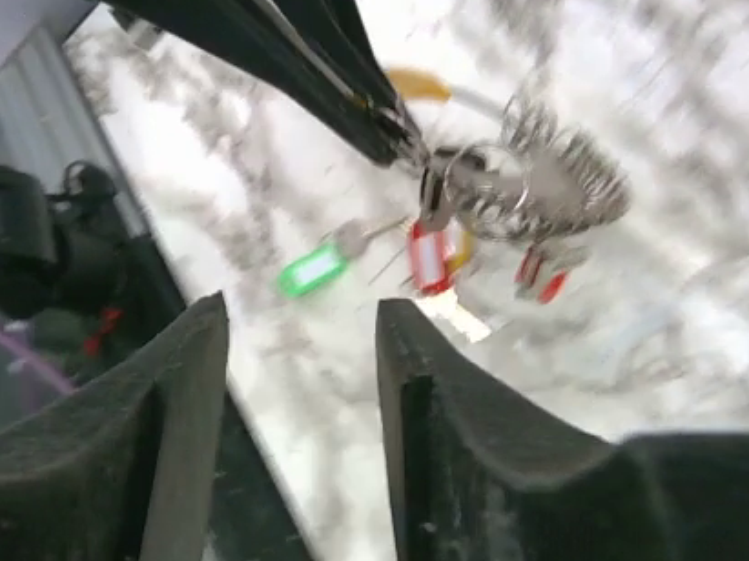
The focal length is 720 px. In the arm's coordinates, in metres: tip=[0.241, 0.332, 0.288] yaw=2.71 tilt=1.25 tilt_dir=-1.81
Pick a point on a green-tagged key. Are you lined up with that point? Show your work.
Green-tagged key: pixel (325, 263)
Where the gripper would land if it went straight down: (570, 396)
Gap right in the image ≈ -0.144 m
Gap up in the image ≈ 0.090 m
Image right, in the arm's axes = (cos(yaw), sin(yaw)) = (cos(2.71), sin(2.71)) = (-0.908, 0.418)
Image up, in the arm's axes = (-sin(yaw), cos(yaw)) = (-0.418, -0.908)
Move = gap right × image right + gap up × image up = -0.144 × (-0.908, 0.418) + 0.090 × (-0.418, -0.908) = (0.093, -0.142) m
Goal = tip + move = (0.241, 0.332) + (0.093, -0.142) = (0.334, 0.190) m
Length of the move = √(0.093² + (-0.142)²) = 0.170 m
Lined up (within 0.02 m)? 0.170 ≥ 0.02, so no
